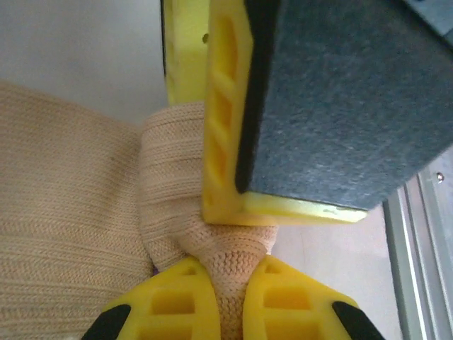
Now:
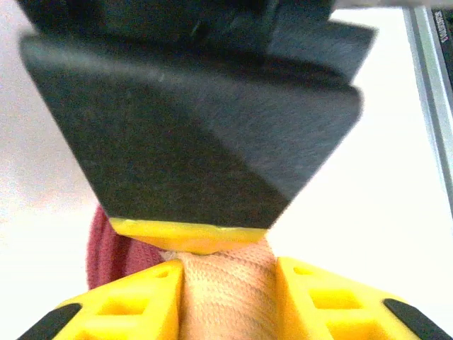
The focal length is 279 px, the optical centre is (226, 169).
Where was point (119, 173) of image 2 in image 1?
moved
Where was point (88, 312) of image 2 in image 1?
on the gripper
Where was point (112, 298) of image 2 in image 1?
on the gripper
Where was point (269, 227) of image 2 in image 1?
moved
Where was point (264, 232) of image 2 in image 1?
moved
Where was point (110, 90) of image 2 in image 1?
moved
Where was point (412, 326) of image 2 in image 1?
on the gripper
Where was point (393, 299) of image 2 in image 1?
on the gripper
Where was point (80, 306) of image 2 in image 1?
on the gripper
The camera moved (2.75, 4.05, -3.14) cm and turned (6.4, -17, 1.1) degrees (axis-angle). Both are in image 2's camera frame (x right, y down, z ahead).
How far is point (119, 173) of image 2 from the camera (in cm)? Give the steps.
Match in image 1: it moved, so can't triangulate
Depth ≈ 5.3 cm
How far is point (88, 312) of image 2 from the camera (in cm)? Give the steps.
Match in image 1: it moves with the camera, so can't triangulate
Depth ≈ 6.1 cm
